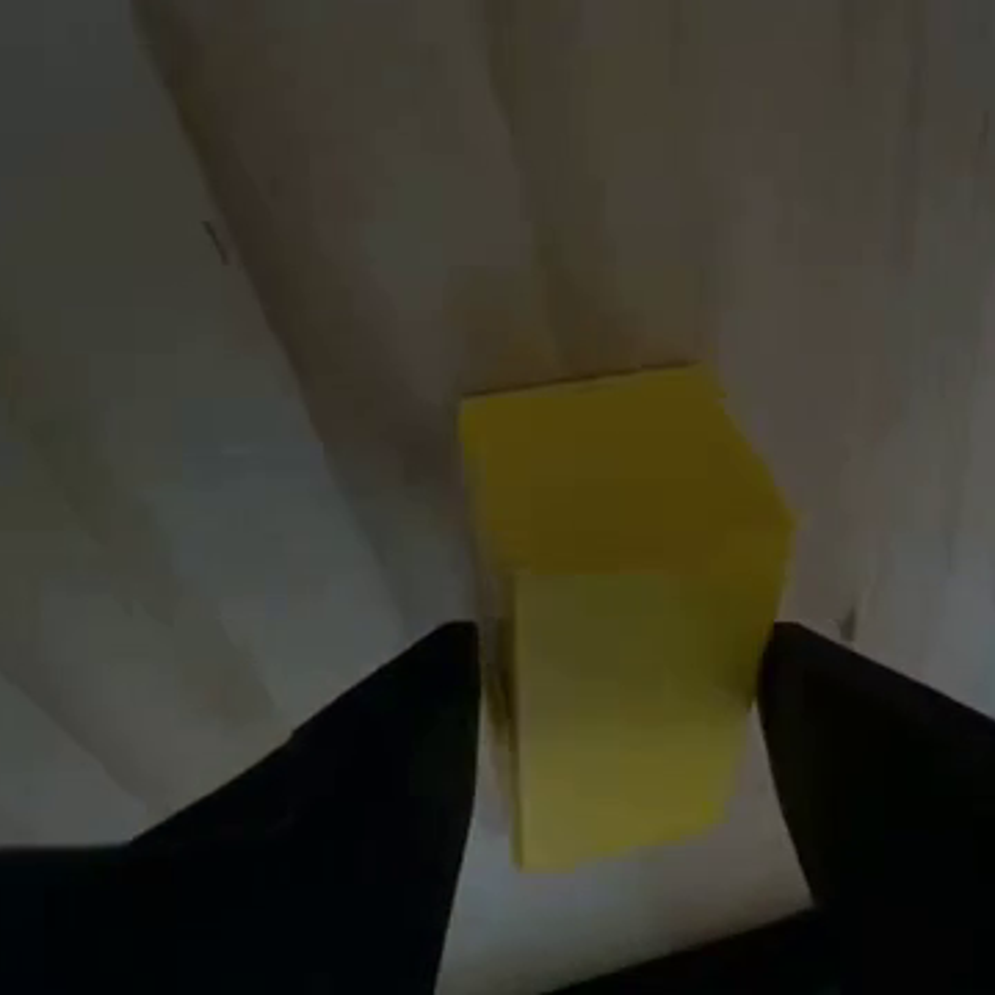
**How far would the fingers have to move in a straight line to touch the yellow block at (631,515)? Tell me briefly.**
2.9 centimetres from the fingertips.

